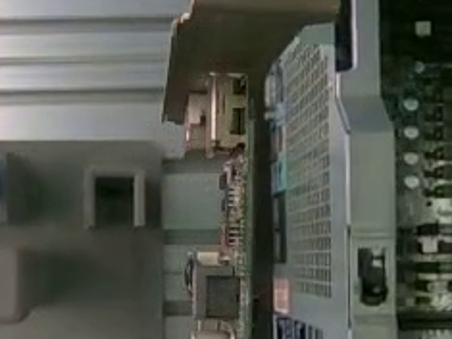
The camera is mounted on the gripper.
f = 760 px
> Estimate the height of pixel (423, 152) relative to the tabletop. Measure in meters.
0.015
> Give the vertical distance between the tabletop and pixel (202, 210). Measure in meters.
0.000
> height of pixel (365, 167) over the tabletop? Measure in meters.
0.166
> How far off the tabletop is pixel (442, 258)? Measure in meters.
0.017
